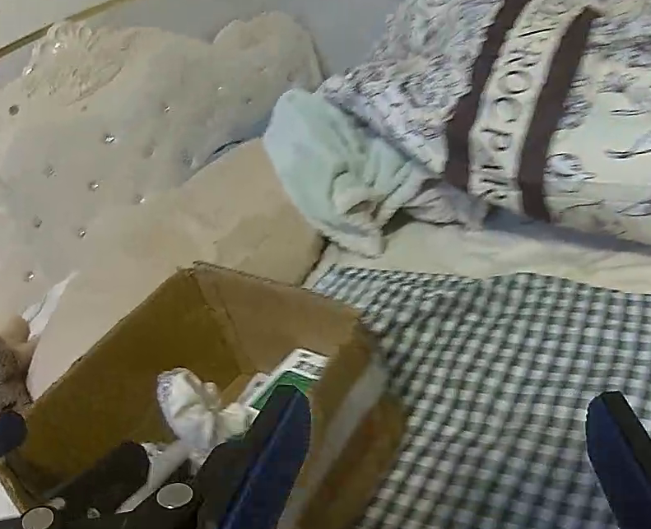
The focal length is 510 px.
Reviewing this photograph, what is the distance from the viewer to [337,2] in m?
1.506

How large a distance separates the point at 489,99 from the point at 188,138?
1035mm

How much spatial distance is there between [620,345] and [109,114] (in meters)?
1.270

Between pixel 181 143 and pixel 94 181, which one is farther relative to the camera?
pixel 181 143

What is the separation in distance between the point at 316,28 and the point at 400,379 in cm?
147.0

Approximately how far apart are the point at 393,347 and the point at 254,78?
4.018ft

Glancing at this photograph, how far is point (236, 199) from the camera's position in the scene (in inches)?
29.27

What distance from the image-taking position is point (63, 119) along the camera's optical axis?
1.139 m

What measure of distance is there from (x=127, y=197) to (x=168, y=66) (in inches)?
15.44

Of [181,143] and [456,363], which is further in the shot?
[181,143]

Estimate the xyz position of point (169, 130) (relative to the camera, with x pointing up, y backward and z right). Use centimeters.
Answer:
(36.1, -133.4, -44.4)

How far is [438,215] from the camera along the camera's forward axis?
71.3 cm

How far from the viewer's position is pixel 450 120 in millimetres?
562

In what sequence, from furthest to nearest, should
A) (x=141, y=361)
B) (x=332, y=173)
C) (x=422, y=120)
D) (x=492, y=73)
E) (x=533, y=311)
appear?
1. (x=332, y=173)
2. (x=422, y=120)
3. (x=492, y=73)
4. (x=533, y=311)
5. (x=141, y=361)

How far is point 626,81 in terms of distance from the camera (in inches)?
17.42

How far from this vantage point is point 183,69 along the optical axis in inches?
53.69

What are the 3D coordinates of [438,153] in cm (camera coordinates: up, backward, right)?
(13.3, -58.5, 13.1)

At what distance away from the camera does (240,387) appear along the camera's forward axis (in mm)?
527

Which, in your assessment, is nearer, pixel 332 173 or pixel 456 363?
pixel 456 363

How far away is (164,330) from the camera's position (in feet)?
1.515

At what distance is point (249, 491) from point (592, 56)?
56.2 cm

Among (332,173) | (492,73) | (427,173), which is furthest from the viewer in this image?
(332,173)

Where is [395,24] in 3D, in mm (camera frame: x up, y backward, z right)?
(478, -927, 119)
